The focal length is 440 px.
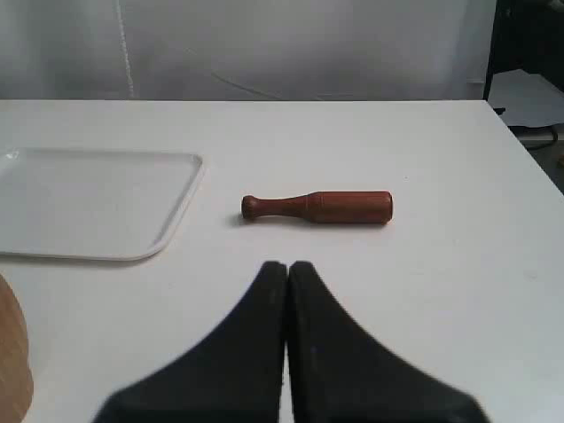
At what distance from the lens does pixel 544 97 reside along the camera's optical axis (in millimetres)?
990

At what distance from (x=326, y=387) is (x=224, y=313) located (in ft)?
0.984

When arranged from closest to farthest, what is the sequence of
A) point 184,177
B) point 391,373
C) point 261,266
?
point 391,373 < point 261,266 < point 184,177

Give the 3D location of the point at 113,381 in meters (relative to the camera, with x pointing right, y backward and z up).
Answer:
(-0.115, -0.304, -0.115)

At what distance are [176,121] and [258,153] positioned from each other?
166 mm

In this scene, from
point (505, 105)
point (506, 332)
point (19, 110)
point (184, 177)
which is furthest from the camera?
point (505, 105)

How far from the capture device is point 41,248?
41.7 centimetres

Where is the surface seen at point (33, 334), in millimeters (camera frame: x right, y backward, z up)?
(-188, -336, -93)

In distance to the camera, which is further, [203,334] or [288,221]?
[288,221]

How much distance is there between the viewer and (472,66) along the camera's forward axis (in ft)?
2.343

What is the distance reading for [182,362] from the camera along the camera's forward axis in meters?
0.069

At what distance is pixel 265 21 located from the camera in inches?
29.11

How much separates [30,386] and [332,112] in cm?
51.7

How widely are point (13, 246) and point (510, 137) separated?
1.955 feet

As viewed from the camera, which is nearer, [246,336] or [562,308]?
[246,336]

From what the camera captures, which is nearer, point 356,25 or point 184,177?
point 184,177

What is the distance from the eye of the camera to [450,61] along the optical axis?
2.346ft

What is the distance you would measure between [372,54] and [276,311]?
0.725 metres

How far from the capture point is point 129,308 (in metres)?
0.356

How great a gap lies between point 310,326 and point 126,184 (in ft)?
1.530

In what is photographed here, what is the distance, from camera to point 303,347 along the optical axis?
7.6 centimetres

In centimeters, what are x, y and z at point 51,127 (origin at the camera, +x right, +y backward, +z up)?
(-33.6, -63.9, 12.3)

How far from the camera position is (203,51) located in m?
0.781
